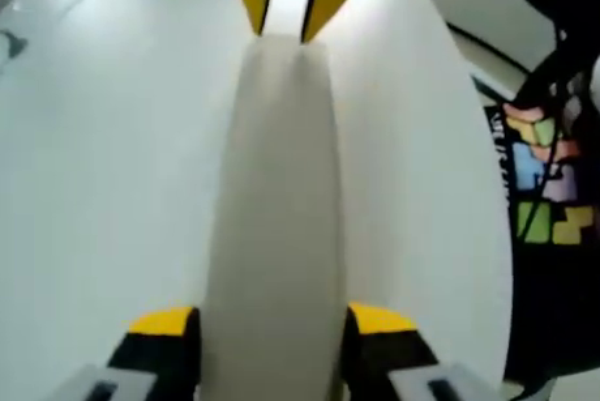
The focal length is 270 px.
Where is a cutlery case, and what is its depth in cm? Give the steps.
Pixel: (275, 259)
Opposite edges: (213, 235), (344, 248)
Size in pixels = sqrt((344 - 213)^2 + (248 - 235)^2) = 132 px
Real size ≈ 5.5 cm
Distance from the camera = focal length * real size / size in pixels = 270 * 5.5 / 132 = 11.2 cm
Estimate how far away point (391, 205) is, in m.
0.151
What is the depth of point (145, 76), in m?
0.189
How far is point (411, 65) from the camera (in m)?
0.216
